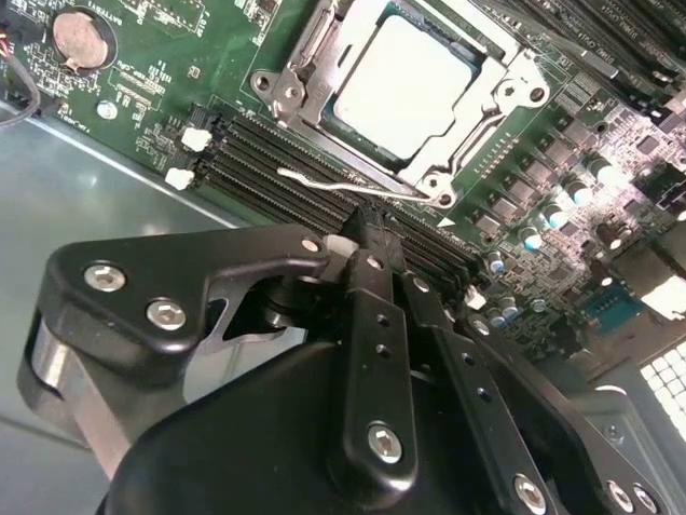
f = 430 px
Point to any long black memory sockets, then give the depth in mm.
(x=258, y=149), 186mm
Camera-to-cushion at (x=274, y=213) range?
Not in this picture.
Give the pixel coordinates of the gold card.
Can't see any gold card.
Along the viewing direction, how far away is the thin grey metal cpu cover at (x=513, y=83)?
162mm.
